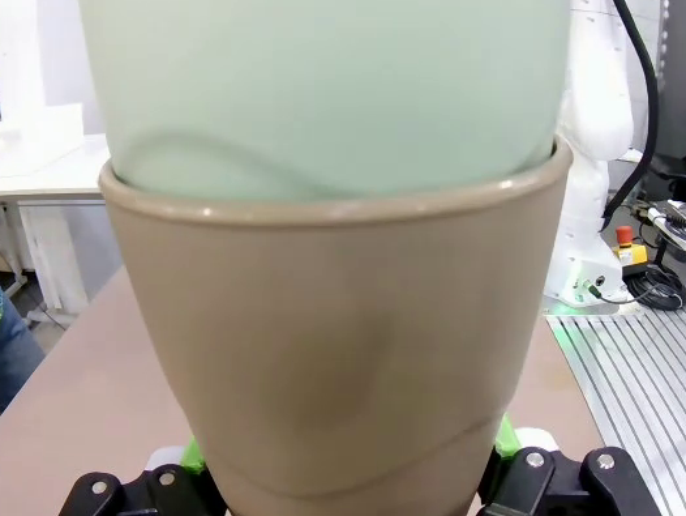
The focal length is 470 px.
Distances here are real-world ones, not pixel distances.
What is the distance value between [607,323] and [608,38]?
51.1 centimetres

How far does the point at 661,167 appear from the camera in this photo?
2385mm

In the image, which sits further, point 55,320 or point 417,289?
point 55,320

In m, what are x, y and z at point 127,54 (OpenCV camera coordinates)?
(-0.025, -0.024, 0.049)

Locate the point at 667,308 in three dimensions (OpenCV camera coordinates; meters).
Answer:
(0.691, 0.108, 0.838)

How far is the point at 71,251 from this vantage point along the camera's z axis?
1908 mm

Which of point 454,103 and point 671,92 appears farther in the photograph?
point 671,92

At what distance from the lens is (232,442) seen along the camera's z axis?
74 millimetres

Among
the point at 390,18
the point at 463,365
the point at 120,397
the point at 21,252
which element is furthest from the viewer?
the point at 21,252

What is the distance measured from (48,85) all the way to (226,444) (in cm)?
203.9

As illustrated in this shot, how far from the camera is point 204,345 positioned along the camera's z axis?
6.3 centimetres

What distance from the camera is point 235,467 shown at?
8.0 cm

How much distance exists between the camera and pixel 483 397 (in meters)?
0.07

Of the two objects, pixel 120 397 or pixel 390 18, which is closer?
pixel 390 18

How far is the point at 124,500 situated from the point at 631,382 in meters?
0.78

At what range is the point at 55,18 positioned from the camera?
4.992 ft

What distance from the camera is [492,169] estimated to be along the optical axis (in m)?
0.06

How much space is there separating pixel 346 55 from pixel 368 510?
77 millimetres

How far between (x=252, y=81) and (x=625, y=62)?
838 mm

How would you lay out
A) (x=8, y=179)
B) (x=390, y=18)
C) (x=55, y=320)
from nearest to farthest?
(x=390, y=18) < (x=8, y=179) < (x=55, y=320)

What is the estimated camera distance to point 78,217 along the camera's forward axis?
76.05 inches

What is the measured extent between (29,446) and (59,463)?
44 mm

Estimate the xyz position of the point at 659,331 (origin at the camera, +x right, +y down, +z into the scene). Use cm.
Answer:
(62.0, 14.2, 77.4)
